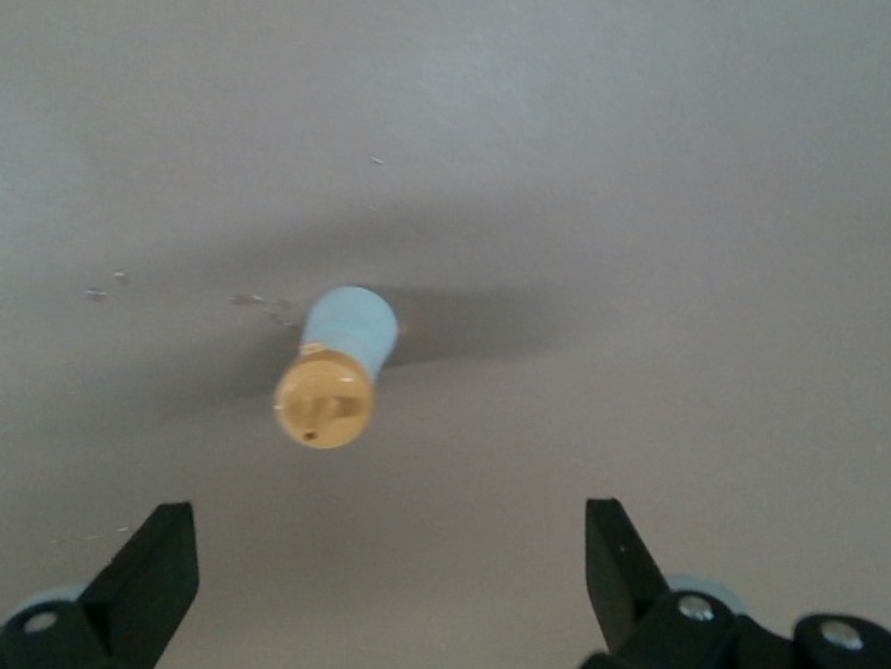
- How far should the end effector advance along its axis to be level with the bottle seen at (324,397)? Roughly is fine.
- roughly 21 centimetres
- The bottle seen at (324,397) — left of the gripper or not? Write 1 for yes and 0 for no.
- 1
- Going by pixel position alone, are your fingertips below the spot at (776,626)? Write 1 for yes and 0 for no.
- 0
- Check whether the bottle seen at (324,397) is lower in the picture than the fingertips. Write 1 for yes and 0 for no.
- 0
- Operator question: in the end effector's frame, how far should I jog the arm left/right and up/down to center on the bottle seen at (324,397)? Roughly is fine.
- 5 centimetres left / 4 centimetres down
